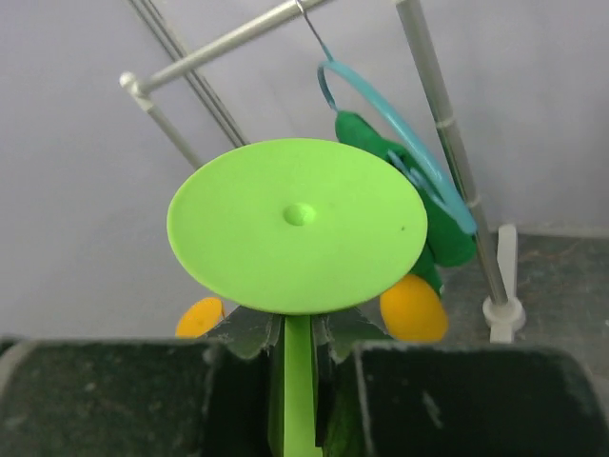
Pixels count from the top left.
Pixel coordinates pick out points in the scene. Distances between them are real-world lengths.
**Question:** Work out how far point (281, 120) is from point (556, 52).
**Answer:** approx. 54.4 cm

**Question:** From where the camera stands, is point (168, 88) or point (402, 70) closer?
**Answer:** point (402, 70)

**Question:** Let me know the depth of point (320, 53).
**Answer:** approx. 66.1 cm

